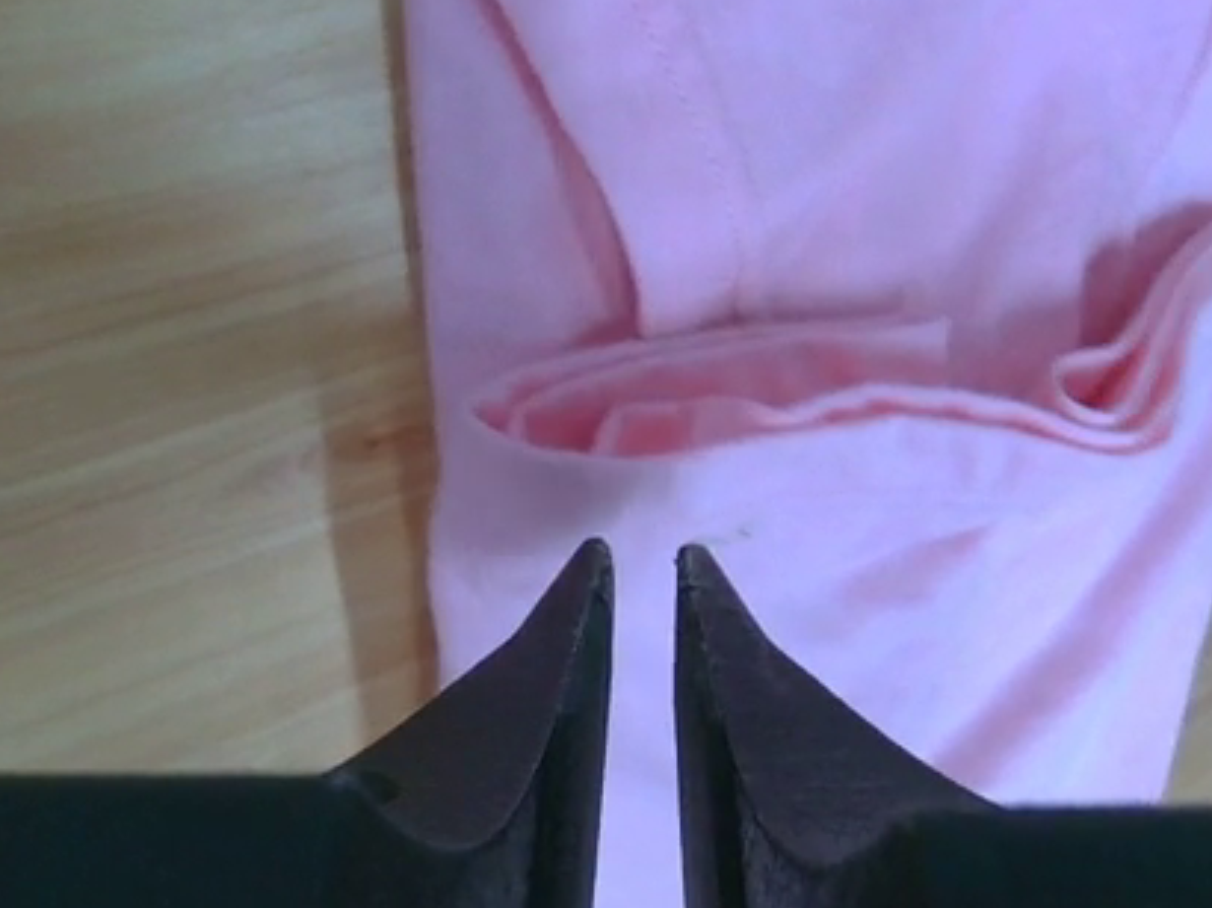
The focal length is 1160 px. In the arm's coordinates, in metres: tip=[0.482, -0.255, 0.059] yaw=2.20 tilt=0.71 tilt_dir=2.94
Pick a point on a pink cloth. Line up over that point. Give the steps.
Pink cloth: at (876, 51)
Spot straight below the gripper: (533, 490)
Gap right in the image ≈ 0.061 m
Gap up in the image ≈ 0.060 m
Image right, in the arm's axes = (cos(yaw), sin(yaw)) = (cos(2.20), sin(2.20)) = (-0.589, 0.808)
Image up, in the arm's axes = (-sin(yaw), cos(yaw)) = (-0.808, -0.589)
Move = gap right * image right + gap up * image up = 0.061 * (-0.589, 0.808) + 0.060 * (-0.808, -0.589) = (-0.084, 0.014) m
New position = tip + move = (0.482, -0.255) + (-0.084, 0.014) = (0.398, -0.241) m
Length of the move = sqrt((-0.084)^2 + 0.014^2) = 0.085 m
Already lined up (within 0.02 m)? 0.085 >= 0.02, so no
